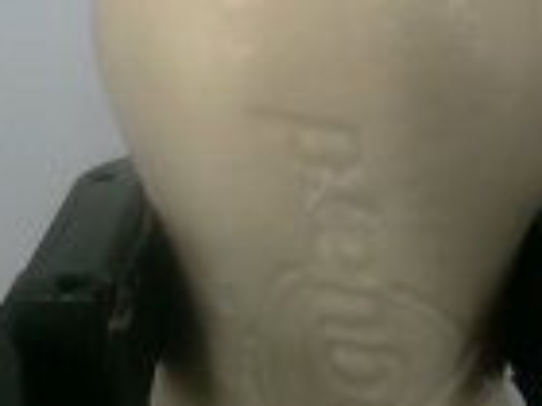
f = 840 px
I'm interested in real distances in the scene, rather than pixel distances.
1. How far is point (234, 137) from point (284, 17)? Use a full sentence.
The estimated distance from point (284, 17) to point (234, 137) is 1.1 cm.
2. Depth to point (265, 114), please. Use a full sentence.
The distance between the lens and point (265, 114) is 6.7 cm.
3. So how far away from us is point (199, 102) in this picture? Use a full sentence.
Point (199, 102) is at a depth of 6.8 cm.
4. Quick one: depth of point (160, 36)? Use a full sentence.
Point (160, 36) has a depth from the camera of 6.8 cm.
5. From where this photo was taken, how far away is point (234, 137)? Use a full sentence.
Measured from the camera, point (234, 137) is 6.8 cm away.
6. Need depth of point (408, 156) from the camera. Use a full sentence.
In camera coordinates, point (408, 156) has a depth of 6.9 cm.
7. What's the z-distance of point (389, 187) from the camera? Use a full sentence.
In this image, the depth of point (389, 187) is roughly 7.0 cm.
